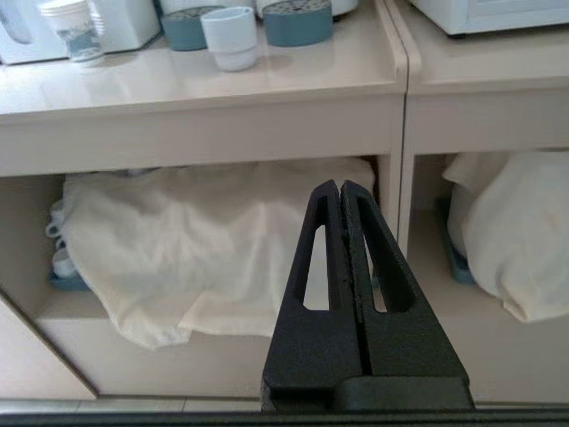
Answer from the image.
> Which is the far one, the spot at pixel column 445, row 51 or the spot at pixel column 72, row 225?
spot at pixel column 72, row 225
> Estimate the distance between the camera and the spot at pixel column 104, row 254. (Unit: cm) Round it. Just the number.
88
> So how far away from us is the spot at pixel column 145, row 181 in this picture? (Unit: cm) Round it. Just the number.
90
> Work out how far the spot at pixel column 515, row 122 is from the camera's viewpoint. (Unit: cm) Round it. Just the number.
48
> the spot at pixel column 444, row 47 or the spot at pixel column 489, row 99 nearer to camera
spot at pixel column 489, row 99
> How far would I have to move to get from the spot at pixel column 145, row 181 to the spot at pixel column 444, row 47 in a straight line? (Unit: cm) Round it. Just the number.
68
